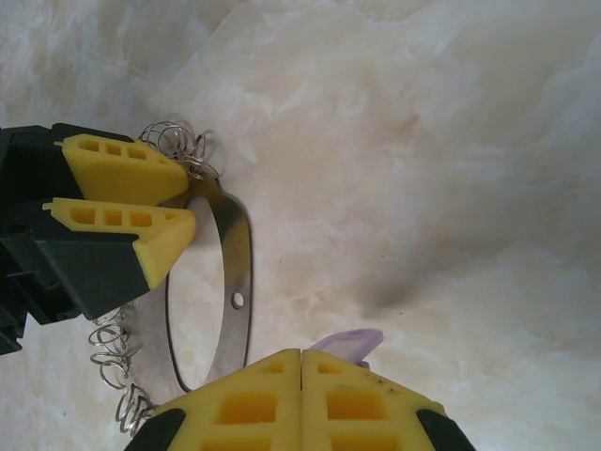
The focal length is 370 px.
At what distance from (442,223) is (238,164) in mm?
113

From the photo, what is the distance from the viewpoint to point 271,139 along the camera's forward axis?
0.191 meters

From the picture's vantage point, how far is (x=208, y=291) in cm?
21.1

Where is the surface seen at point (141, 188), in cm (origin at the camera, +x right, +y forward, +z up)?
(-9.0, 20.8, 2.3)

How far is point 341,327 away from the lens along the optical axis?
0.533ft

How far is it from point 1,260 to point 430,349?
0.177 metres

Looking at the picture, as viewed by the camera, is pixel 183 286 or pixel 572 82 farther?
pixel 183 286

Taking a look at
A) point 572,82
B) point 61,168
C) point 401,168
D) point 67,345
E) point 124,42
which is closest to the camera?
point 572,82

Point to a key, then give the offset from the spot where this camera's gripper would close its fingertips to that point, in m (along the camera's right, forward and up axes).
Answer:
[349, 343], offset (0.020, 0.060, -0.012)

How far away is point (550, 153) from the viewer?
123mm

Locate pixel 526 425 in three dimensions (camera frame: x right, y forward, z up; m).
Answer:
(0.075, 0.122, -0.065)

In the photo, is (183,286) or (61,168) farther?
(183,286)

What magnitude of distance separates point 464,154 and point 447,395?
0.090m

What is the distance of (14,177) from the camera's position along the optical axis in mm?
168

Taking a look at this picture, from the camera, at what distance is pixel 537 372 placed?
12.1 cm

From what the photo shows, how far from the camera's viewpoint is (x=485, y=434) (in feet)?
0.422

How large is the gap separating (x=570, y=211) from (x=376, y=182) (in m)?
0.069

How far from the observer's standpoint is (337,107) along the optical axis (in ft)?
0.558

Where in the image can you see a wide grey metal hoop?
(236, 272)
